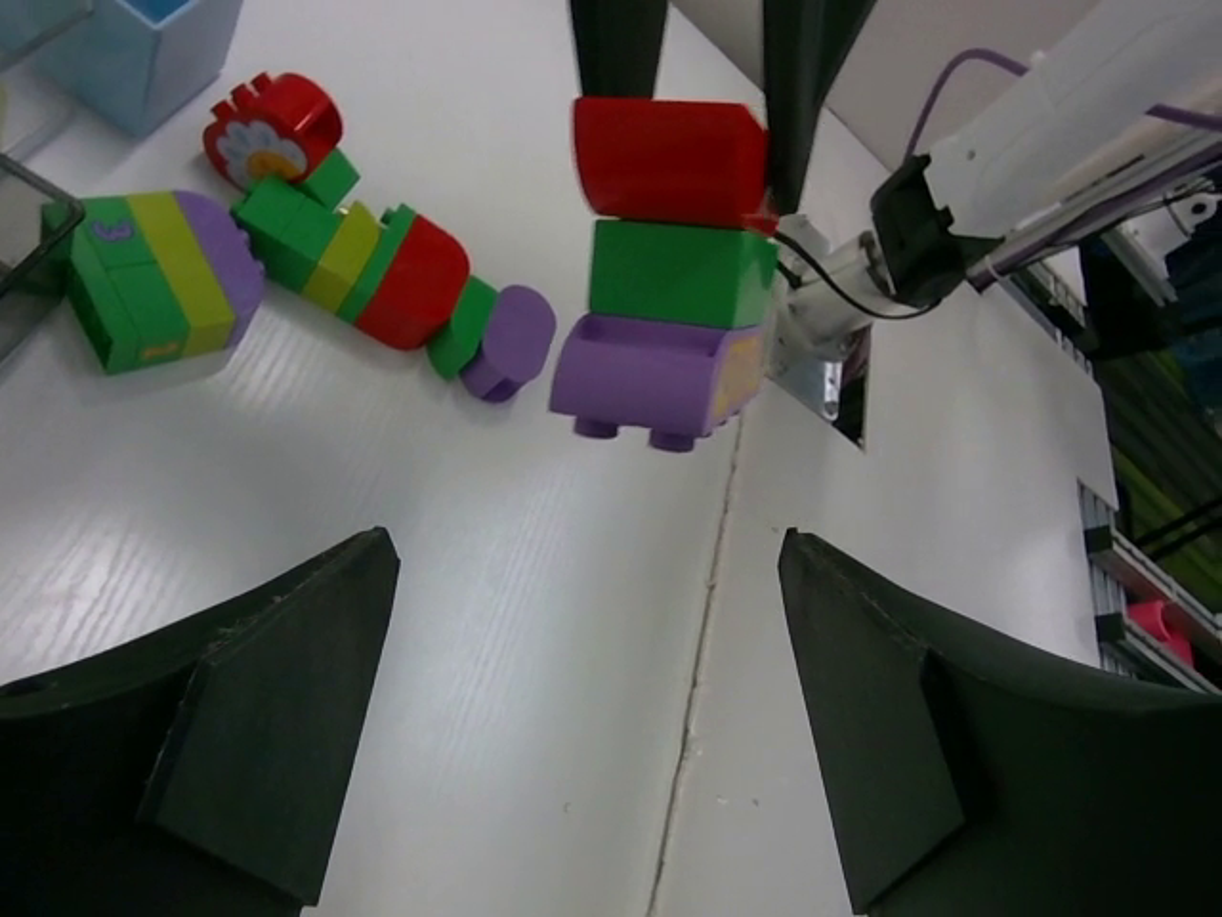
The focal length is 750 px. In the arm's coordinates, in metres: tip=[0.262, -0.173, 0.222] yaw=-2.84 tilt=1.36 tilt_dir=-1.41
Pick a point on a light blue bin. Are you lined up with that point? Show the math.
Light blue bin: pixel (138, 58)
Going straight down, the gripper lands at: (314, 694)
Offset right in the picture ≈ -0.124 m
Offset up in the picture ≈ 0.241 m
Picture right, in the arm's axes = (cos(yaw), sin(yaw)) = (cos(-2.84), sin(-2.84)) = (-0.955, -0.297)
Picture up, in the arm's axes = (-sin(yaw), cos(yaw)) = (0.297, -0.955)
Move = offset right · picture right + offset up · picture up = -0.124 · (-0.955, -0.297) + 0.241 · (0.297, -0.955) = (0.190, -0.193) m
Target = tip + move = (0.262, -0.173) + (0.190, -0.193) = (0.452, -0.366) m
Distance to move = √(0.190² + (-0.193)²) = 0.271 m
Lined up (within 0.02 m)? 0.271 ≥ 0.02, so no
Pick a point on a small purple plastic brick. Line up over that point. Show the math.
Small purple plastic brick: pixel (520, 333)
Going straight down, the gripper lands at: (314, 694)
Offset right in the picture ≈ 0.072 m
Offset up in the picture ≈ 0.192 m
Picture right, in the arm's axes = (cos(yaw), sin(yaw)) = (cos(-2.84), sin(-2.84)) = (-0.955, -0.297)
Picture up, in the arm's axes = (-sin(yaw), cos(yaw)) = (0.297, -0.955)
Move = offset right · picture right + offset up · picture up = 0.072 · (-0.955, -0.297) + 0.192 · (0.297, -0.955) = (-0.012, -0.205) m
Target = tip + move = (0.262, -0.173) + (-0.012, -0.205) = (0.250, -0.378) m
Distance to move = √((-0.012)² + (-0.205)²) = 0.205 m
Already lined up (within 0.02 m)? 0.205 ≥ 0.02, so no
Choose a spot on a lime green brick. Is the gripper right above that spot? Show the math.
Lime green brick: pixel (396, 220)
Going straight down, the gripper lands at: (314, 694)
Offset right in the picture ≈ -0.004 m
Offset up in the picture ≈ 0.232 m
Picture right, in the arm's axes = (cos(yaw), sin(yaw)) = (cos(-2.84), sin(-2.84)) = (-0.955, -0.297)
Picture up, in the arm's axes = (-sin(yaw), cos(yaw)) = (0.297, -0.955)
Move = offset right · picture right + offset up · picture up = -0.004 · (-0.955, -0.297) + 0.232 · (0.297, -0.955) = (0.073, -0.220) m
Target = tip + move = (0.262, -0.173) + (0.073, -0.220) = (0.335, -0.393) m
Distance to move = √(0.073² + (-0.220)²) = 0.232 m
Lined up (within 0.02 m)? 0.232 ≥ 0.02, so no
